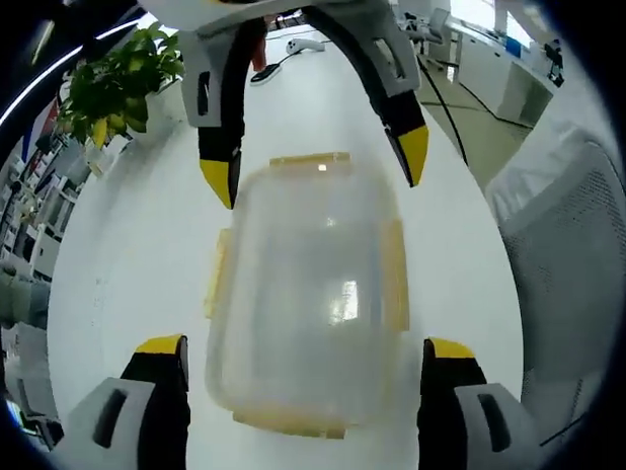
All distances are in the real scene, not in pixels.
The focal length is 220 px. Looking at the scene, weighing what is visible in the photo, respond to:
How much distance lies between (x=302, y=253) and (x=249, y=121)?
0.888ft

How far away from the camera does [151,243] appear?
0.246 m

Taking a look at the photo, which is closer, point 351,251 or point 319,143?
point 351,251

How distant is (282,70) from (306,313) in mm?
559

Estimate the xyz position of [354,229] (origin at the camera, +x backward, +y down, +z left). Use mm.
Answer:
(-200, -5, -39)

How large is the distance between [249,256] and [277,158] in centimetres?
13.4

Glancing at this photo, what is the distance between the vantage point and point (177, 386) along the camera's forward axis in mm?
54

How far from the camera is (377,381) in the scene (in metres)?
0.137

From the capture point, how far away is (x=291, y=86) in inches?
14.31

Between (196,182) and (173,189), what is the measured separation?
5.0cm

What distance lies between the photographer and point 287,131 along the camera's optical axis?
0.943 ft

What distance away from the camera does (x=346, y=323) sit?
0.164 metres

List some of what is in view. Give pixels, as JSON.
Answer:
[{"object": "white table", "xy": [116, 273]}]

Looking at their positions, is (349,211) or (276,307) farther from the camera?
(349,211)

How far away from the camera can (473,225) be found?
0.581 feet

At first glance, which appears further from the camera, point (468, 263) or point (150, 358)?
point (468, 263)

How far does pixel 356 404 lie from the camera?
13.0 centimetres

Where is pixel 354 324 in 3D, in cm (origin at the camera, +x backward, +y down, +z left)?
(-16.2, 7.3, -3.4)
